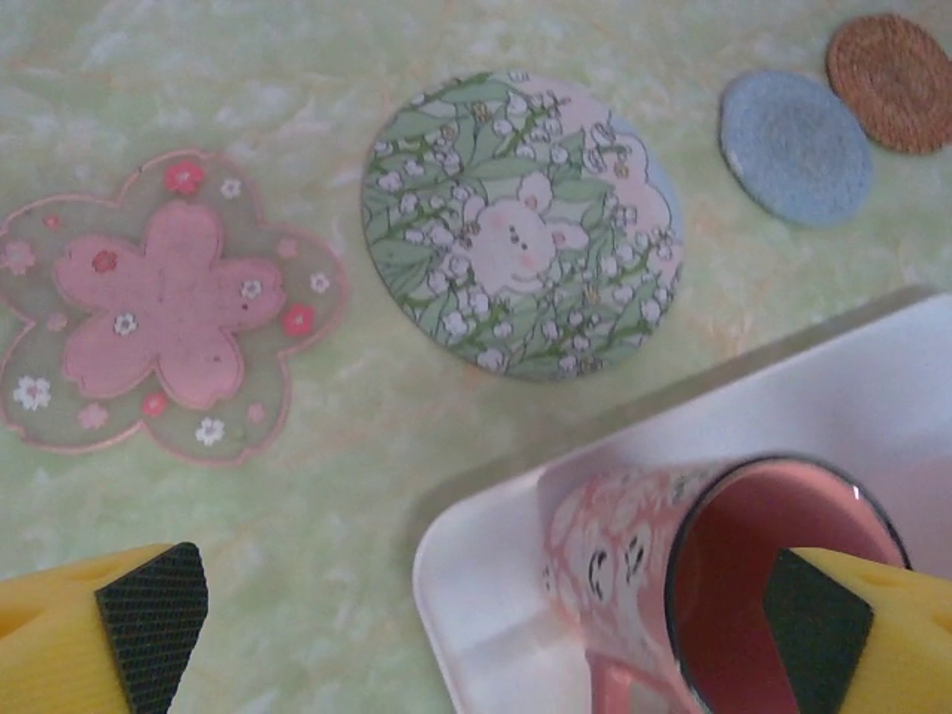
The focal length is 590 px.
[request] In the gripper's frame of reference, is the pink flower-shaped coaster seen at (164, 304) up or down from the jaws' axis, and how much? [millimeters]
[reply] down by 37mm
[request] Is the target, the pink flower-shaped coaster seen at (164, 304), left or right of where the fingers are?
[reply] left
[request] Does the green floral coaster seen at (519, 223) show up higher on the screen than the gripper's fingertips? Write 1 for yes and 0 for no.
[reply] 1
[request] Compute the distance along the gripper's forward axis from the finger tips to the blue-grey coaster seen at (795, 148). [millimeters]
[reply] 316mm
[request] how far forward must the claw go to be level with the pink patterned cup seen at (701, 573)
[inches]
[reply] 5in
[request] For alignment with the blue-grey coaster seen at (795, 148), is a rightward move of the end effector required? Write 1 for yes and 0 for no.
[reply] 1
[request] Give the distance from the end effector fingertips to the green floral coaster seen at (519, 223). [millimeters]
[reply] 244mm
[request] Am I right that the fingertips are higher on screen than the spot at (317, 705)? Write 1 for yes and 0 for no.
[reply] 1
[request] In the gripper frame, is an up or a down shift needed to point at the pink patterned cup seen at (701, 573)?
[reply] down
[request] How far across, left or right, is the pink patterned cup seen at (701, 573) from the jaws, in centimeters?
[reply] right by 10cm
